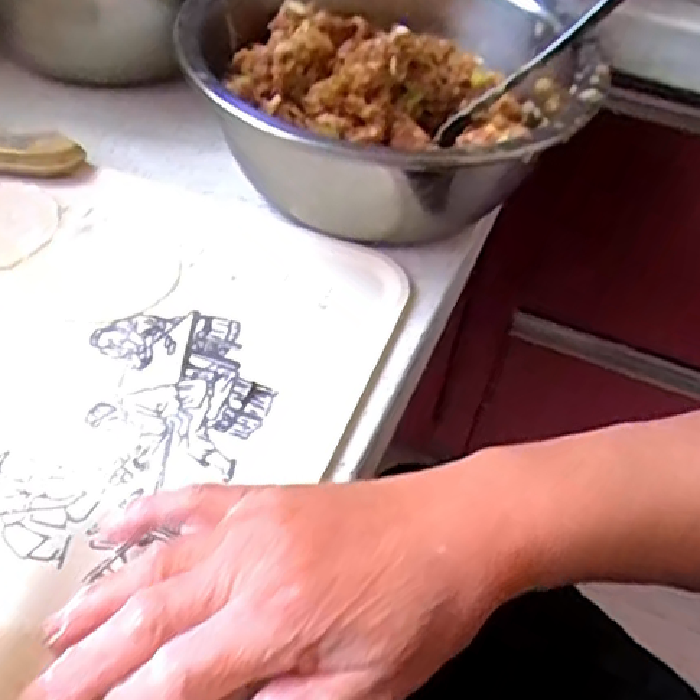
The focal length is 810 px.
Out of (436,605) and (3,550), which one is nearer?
(436,605)

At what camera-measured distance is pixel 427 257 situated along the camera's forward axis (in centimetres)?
43.8

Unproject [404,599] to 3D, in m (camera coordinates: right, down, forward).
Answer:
(0.017, 0.077, 0.247)

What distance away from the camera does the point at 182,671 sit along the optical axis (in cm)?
23.5

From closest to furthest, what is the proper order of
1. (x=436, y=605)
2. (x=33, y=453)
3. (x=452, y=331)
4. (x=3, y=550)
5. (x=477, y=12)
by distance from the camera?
(x=436, y=605) < (x=3, y=550) < (x=33, y=453) < (x=477, y=12) < (x=452, y=331)

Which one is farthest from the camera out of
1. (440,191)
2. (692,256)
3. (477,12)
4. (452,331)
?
(452,331)

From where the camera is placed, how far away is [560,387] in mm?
1060

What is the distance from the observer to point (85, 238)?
42.2 cm

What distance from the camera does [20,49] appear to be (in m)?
0.523

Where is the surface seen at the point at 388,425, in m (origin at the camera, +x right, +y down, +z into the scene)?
(0.017, 0.034, 0.363)

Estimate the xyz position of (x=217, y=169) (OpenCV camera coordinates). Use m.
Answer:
(-0.078, -0.105, 0.475)

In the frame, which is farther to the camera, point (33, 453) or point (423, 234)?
point (423, 234)

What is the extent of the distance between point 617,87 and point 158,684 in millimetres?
707

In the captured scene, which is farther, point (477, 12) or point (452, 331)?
point (452, 331)

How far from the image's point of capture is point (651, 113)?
0.778 metres

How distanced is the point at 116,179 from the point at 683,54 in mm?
522

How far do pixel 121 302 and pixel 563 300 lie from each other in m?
0.709

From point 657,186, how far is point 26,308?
677 millimetres

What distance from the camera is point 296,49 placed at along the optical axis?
0.441 m

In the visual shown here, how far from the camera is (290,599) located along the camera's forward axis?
24.0 centimetres

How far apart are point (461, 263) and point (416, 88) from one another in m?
0.113

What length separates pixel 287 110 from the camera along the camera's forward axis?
44.0cm

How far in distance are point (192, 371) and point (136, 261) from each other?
3.22 inches
